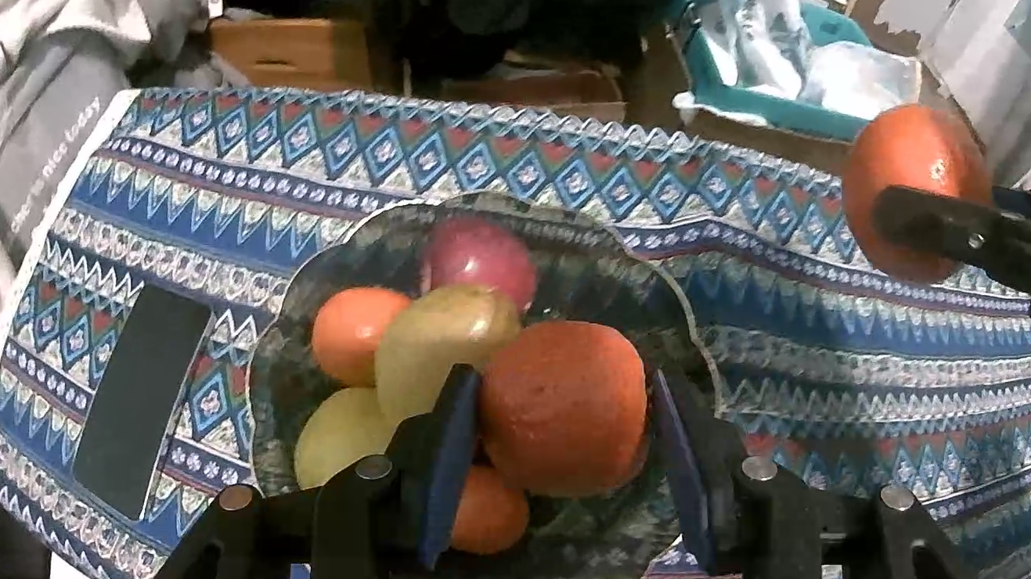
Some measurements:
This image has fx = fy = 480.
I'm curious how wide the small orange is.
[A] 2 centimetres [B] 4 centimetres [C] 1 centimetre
[B]
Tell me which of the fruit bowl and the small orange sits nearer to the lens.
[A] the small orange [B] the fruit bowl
[A]
